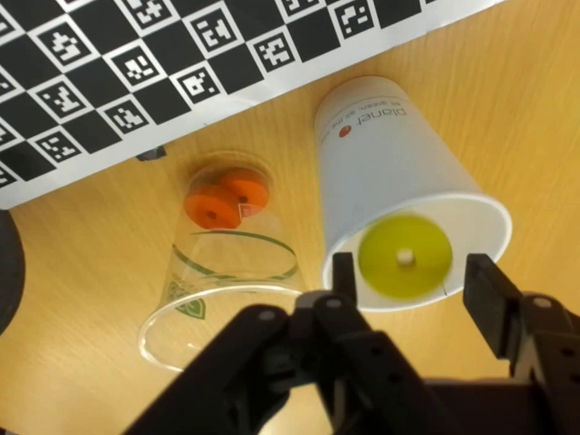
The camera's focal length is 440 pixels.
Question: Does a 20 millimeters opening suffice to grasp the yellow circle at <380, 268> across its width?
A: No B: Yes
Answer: A: No

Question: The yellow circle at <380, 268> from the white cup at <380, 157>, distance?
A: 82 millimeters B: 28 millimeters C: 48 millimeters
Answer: C: 48 millimeters

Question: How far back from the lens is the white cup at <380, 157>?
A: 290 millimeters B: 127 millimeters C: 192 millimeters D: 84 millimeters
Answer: C: 192 millimeters

